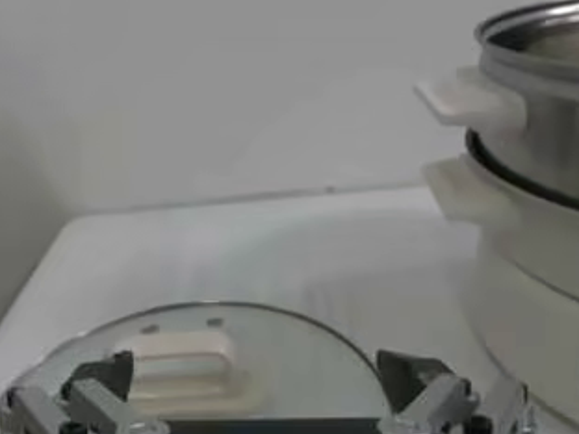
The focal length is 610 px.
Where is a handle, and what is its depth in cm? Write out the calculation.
Position in the image: (468, 101)
Edges: (422, 100), (522, 100)
Size in the image = 522 − 422 = 100 px
Actual size ≈ 5.6 cm
Depth = focal length × actual size / size in the image = 610 × 5.6 / 100 = 34.2 cm
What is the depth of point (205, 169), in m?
0.723
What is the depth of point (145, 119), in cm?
69.8
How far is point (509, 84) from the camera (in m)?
0.330
